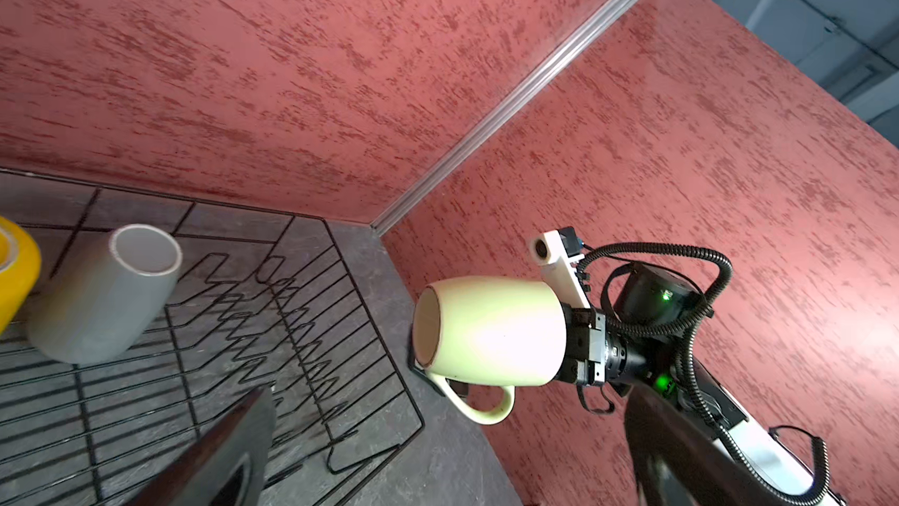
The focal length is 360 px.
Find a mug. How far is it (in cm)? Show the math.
Pixel: (490, 323)
Edges: (446, 280), (533, 385)
Apparent size = sqrt((533 - 446)**2 + (385 - 280)**2) = 136 px
True size ~ 10.1 cm
Distance = focal length * true size / apparent size = 360 * 10.1 / 136 = 26.7 cm
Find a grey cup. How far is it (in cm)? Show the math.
Pixel: (97, 306)
Edges: (73, 265), (144, 329)
Apparent size = sqrt((144 - 73)**2 + (329 - 265)**2) = 96 px
True size ~ 7.6 cm
Distance = focal length * true size / apparent size = 360 * 7.6 / 96 = 28.5 cm
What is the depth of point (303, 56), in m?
0.47
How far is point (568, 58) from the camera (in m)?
0.86
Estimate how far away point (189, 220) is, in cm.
51.6
